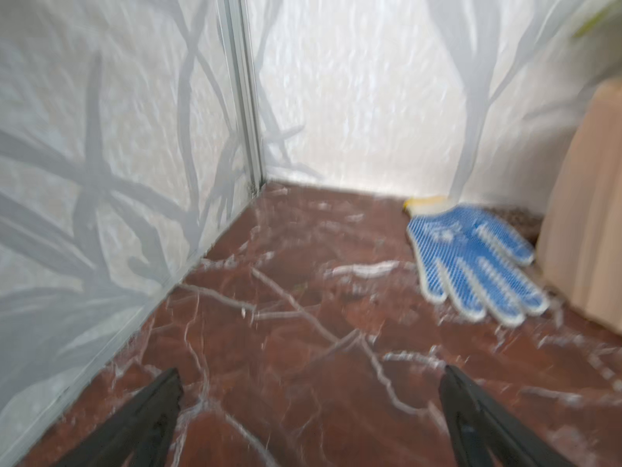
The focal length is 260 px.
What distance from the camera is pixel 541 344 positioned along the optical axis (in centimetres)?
25.2

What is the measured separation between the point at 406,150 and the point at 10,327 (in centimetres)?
53.8

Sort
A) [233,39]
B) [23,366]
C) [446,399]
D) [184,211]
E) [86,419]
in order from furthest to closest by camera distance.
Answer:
[233,39]
[184,211]
[23,366]
[86,419]
[446,399]

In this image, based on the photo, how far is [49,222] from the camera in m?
0.239

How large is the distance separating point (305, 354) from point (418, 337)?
113 mm

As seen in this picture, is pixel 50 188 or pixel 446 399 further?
pixel 50 188

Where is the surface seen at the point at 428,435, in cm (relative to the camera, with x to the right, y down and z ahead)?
(8.9, 14.2, 19.8)

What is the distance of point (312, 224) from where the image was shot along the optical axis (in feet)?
1.334

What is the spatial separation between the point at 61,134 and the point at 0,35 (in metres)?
0.070

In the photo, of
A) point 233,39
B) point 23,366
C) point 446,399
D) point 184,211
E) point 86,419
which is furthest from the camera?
point 233,39

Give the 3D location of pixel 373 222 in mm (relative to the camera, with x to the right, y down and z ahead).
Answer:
(98, -16, 409)

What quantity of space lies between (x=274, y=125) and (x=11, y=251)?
40.1cm

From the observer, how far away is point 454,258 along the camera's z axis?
338 millimetres

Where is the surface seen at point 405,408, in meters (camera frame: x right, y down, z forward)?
(0.076, 0.132, 0.212)

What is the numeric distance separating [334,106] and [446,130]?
191mm

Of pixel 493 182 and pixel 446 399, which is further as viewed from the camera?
pixel 493 182

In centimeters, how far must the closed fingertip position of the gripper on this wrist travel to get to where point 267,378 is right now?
15.7

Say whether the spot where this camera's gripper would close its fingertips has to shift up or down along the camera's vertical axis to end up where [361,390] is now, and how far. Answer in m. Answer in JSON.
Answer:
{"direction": "down", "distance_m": 0.075}

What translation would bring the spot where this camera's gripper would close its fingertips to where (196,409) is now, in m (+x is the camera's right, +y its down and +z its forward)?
(-0.092, 0.084, 0.117)

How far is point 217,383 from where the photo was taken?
22.8cm

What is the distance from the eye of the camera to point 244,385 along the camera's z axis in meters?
0.227

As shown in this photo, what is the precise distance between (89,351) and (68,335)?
0.110ft

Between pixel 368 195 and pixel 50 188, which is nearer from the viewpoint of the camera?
pixel 50 188

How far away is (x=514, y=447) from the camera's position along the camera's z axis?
0.063m

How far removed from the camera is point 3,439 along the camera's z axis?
227 millimetres

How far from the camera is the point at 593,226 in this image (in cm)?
24.3

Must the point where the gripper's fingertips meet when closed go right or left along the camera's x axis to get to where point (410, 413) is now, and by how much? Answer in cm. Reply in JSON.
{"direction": "right", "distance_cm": 8.0}
